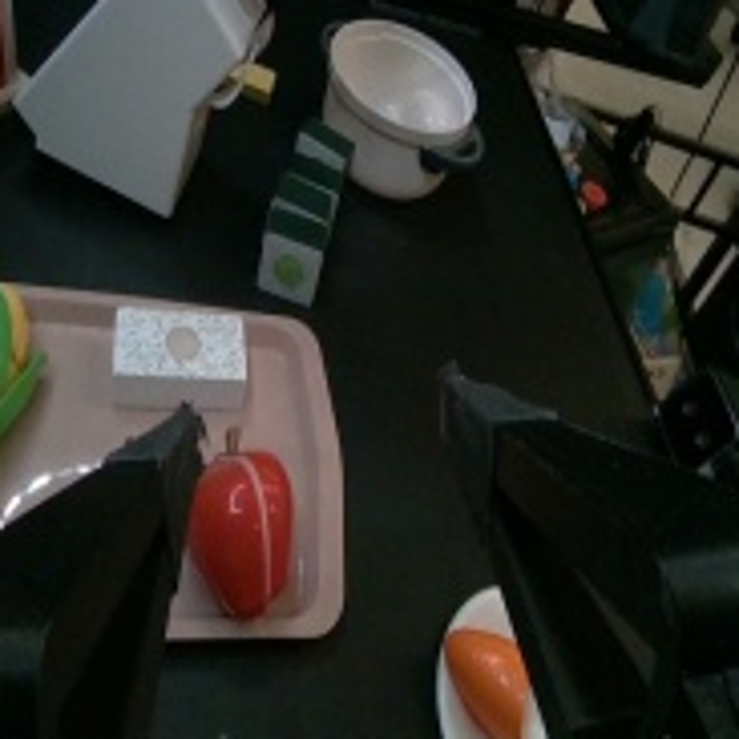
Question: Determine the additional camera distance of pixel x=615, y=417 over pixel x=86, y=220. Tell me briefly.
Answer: Pixel x=615, y=417 sits 2.3 inches further back.

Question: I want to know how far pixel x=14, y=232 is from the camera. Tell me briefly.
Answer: I'd estimate 14.2 inches.

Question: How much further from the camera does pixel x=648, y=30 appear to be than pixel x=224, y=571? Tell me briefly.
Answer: Around 20.6 inches deeper.

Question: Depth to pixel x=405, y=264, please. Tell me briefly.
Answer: Estimated at 17.7 inches.

